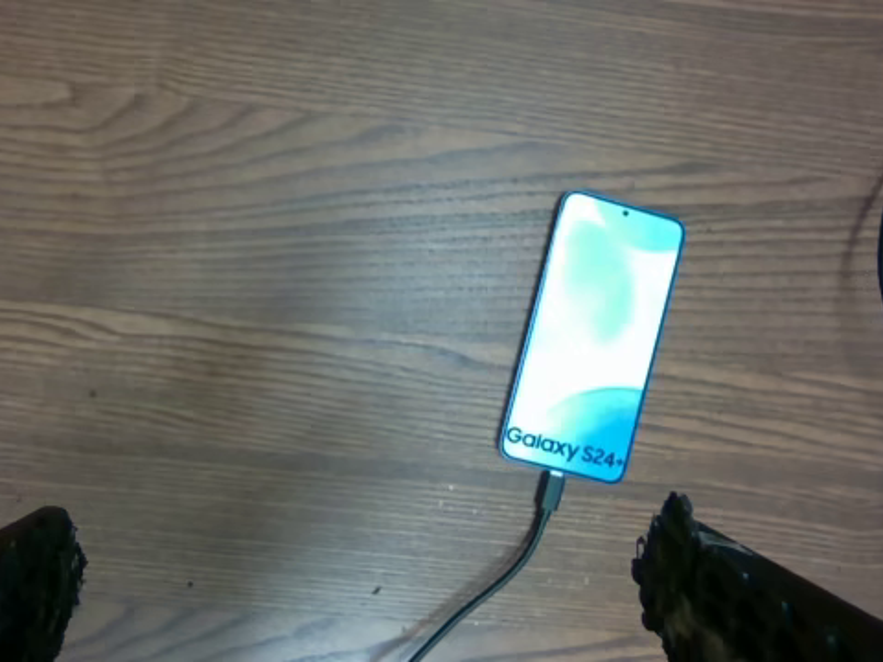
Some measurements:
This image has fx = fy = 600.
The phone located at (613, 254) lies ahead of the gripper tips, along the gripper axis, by twenty-five centimetres.
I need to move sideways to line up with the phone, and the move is fourteen centimetres to the right.
